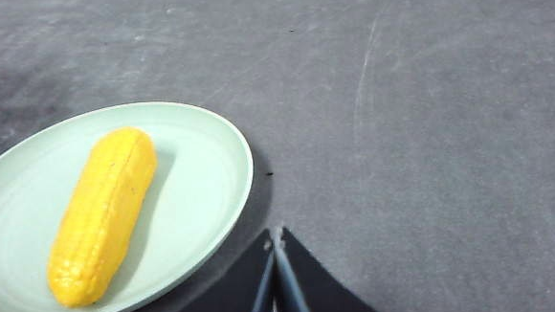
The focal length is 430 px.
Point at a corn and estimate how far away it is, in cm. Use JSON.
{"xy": [92, 240], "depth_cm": 23.5}
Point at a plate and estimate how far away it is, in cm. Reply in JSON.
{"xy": [15, 200], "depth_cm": 31.1}
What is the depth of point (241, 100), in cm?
39.9
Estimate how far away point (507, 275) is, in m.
0.234
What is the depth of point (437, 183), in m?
0.291
